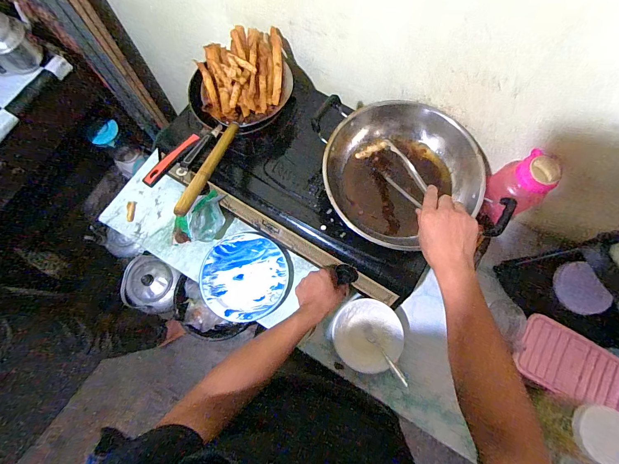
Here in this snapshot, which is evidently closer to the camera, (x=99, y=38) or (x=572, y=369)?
(x=572, y=369)

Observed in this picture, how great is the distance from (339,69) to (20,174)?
3.868 feet

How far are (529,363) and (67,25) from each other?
1582 millimetres

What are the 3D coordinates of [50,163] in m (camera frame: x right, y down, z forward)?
(-1.015, -0.269, 1.212)

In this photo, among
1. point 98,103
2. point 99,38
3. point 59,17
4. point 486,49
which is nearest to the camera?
point 486,49

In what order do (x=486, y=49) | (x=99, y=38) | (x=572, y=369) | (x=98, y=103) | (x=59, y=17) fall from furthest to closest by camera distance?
(x=98, y=103) > (x=99, y=38) > (x=59, y=17) > (x=572, y=369) > (x=486, y=49)

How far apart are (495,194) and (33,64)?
1.414m

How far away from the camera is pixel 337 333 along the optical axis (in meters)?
0.704

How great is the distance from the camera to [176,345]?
1373mm

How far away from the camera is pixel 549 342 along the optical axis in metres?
0.684

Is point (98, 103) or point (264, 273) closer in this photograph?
point (264, 273)

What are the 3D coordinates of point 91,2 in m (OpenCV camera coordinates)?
(-0.699, -0.736, 0.992)

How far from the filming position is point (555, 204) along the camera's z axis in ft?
2.257

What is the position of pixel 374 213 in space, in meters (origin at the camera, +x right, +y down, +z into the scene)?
(0.139, -0.039, 0.661)

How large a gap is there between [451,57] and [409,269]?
0.412 m

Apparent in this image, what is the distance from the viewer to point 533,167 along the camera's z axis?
22.77 inches

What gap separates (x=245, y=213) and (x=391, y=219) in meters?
0.343

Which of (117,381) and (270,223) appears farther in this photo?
(117,381)

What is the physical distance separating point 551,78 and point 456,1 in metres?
0.200

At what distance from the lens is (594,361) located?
671 mm

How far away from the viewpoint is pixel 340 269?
704mm

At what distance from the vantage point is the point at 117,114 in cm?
133.2

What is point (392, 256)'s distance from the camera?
2.166 feet
